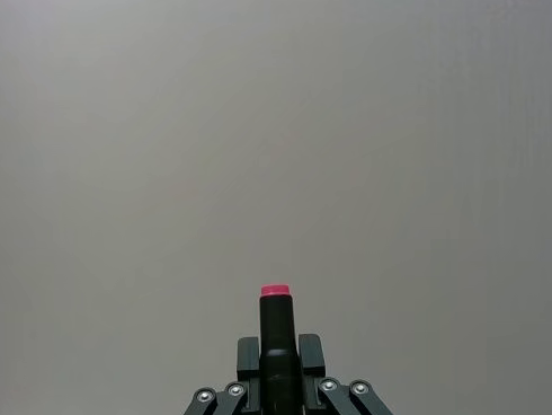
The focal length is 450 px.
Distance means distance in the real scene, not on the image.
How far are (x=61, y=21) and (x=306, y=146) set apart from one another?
31.2cm

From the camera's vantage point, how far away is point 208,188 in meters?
0.345

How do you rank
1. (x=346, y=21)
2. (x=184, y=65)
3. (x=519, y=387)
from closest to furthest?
(x=519, y=387) < (x=346, y=21) < (x=184, y=65)

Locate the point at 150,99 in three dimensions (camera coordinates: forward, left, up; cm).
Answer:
(37.5, 10.6, 9.1)

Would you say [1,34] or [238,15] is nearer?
[238,15]

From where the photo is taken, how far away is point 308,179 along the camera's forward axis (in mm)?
289

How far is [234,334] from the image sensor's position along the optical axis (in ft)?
1.131

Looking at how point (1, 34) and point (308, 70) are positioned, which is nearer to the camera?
point (308, 70)

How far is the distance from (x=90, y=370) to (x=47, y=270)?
128 mm

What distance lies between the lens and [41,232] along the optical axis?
0.510 metres

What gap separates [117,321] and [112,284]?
0.038 metres

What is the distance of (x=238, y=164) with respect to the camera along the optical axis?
1.062 ft

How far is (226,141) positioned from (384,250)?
14.1cm

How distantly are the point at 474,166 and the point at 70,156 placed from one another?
38.8 cm

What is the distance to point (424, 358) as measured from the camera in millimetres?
253

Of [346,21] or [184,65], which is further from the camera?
[184,65]

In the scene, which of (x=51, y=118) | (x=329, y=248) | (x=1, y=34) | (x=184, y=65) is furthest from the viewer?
(x=1, y=34)

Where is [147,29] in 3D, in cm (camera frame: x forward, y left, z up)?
(36.8, 10.7, 14.7)

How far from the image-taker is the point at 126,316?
42.9 cm

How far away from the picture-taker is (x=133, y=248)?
0.411 m

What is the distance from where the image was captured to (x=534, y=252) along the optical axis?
0.214 metres

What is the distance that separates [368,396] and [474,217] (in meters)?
0.136

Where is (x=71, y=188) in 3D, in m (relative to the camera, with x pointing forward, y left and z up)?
(0.461, 0.214, 0.020)
